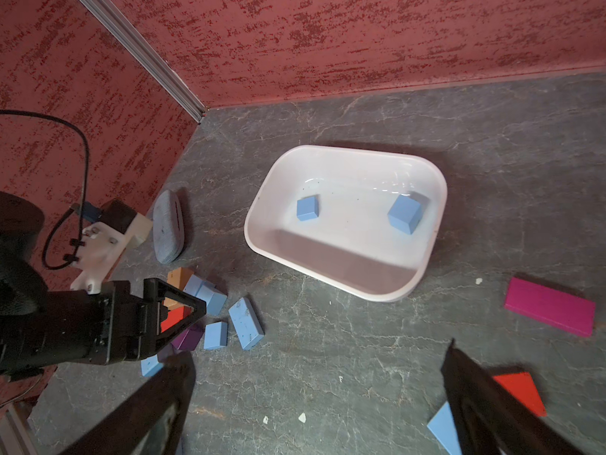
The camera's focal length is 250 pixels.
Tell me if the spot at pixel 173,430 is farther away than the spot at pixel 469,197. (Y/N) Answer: N
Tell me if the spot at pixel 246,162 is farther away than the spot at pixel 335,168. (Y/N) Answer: Y
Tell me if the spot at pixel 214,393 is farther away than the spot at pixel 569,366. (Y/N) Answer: Y
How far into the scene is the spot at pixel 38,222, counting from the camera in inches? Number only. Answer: 7.4
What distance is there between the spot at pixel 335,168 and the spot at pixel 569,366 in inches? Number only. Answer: 12.3
